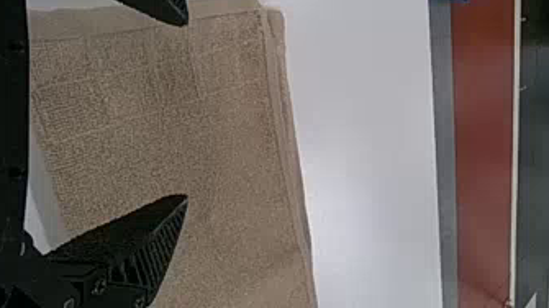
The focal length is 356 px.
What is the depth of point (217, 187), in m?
0.269
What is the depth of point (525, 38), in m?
2.760
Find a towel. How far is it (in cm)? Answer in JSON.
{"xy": [184, 112], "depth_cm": 24.7}
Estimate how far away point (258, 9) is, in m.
0.273
